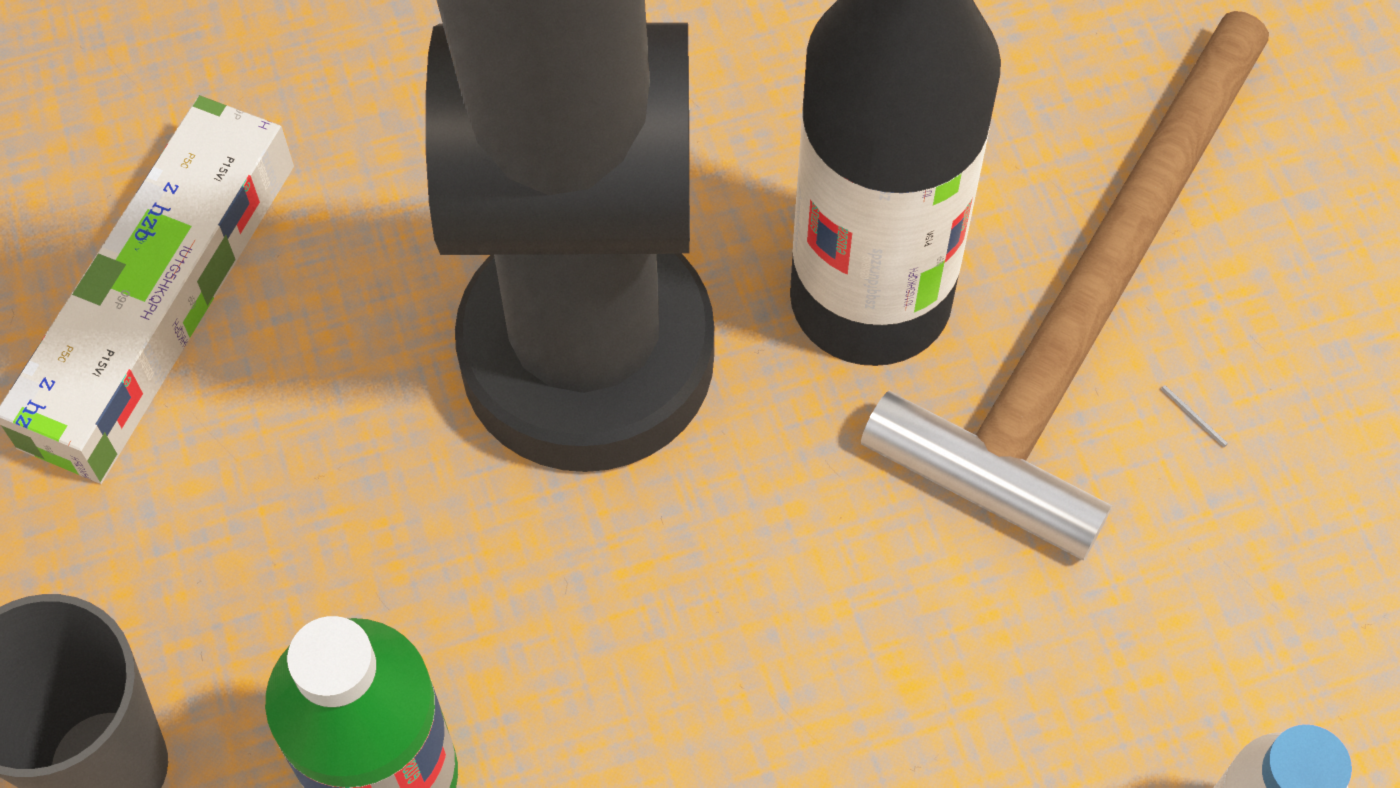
Question: What is the distance between the camera and the box at <146, 290>? Measure in centimeters. Format: JSON
Answer: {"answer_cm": 97.8}

Question: What is the distance between the camera and the bottle at <358, 709>? Measure in centimeters. Format: JSON
Answer: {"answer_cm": 79.7}

Question: What is the distance between the camera and the hammer at <1073, 324>? Measure in centimeters. Format: JSON
Answer: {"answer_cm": 98.2}

Question: What is the distance between the camera and the spot at pixel <576, 14>? Measure in centimeters. Format: JSON
Answer: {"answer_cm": 66.6}

Question: What is the distance between the camera and the spot at pixel <314, 641>? Measure in centimeters. Format: JSON
Answer: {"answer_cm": 78.7}

Question: What is the distance between the camera and the spot at pixel <40, 667>? Measure in centimeters. Format: JSON
Answer: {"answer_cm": 87.6}

Question: how much further back is the spot at pixel <636, 419> compared to the spot at pixel <493, 50>
Measure in centimeters. Format: JSON
Answer: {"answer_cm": 26.2}

